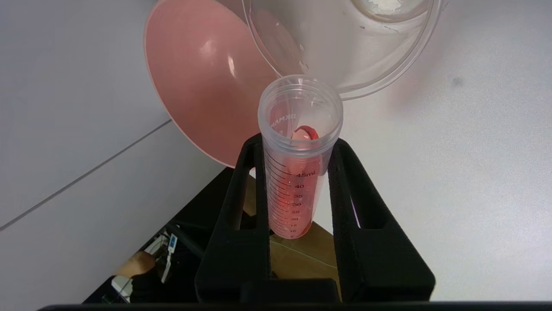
What distance is there between pixel [302, 58] and pixel [326, 74] (centimetres)? Around 2.6 cm
I need to know if pixel [302, 58] is closer than 12 cm to the camera. (Y/N) N
please estimate depth for pixel [471, 141]
[centimetres] Around 20.8 cm
Tell me which of pixel [40, 151] and pixel [14, 71] sits nearer to the lens. Pixel [14, 71]
If I'm looking through this camera, how far away is pixel [326, 74] (centimetres)? Around 24.4 cm
From the viewpoint of this shot, is pixel [439, 133] under 50 cm away? (Y/N) Y
